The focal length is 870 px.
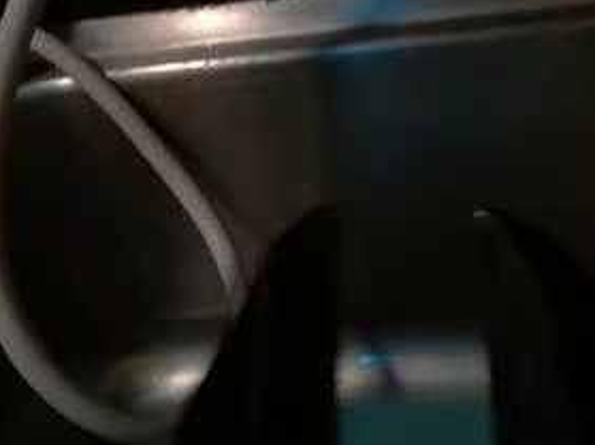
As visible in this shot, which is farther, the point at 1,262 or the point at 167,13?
the point at 167,13

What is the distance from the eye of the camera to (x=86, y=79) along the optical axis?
39.6 centimetres

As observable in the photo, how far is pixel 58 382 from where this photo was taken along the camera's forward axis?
0.995 feet

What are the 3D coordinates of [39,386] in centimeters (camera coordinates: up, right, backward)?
(-5.4, -8.6, -30.2)

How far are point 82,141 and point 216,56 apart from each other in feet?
0.262

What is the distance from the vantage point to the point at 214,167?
1.366 feet

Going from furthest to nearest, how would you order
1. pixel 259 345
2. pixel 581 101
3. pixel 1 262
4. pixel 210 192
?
1. pixel 210 192
2. pixel 581 101
3. pixel 1 262
4. pixel 259 345

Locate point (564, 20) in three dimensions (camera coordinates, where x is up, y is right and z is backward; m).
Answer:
(0.084, 0.111, -0.344)

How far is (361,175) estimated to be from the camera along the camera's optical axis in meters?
0.407

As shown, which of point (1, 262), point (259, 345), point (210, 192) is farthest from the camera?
point (210, 192)

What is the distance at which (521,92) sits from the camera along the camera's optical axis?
1.195 ft

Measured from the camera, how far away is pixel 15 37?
0.949 ft

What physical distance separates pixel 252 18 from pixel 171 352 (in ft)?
0.635

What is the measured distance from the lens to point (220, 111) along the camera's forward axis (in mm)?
399

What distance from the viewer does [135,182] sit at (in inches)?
16.64

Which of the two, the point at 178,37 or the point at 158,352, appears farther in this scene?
the point at 158,352

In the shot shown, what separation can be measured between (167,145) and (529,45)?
0.577 ft

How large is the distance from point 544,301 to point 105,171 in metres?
0.357

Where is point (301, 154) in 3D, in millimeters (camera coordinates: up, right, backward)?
(33, 2, -405)

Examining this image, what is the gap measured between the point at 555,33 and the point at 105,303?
0.268 metres

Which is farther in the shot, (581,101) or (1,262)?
(581,101)

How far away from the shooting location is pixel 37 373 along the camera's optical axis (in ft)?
0.985

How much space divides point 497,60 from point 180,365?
0.792 ft
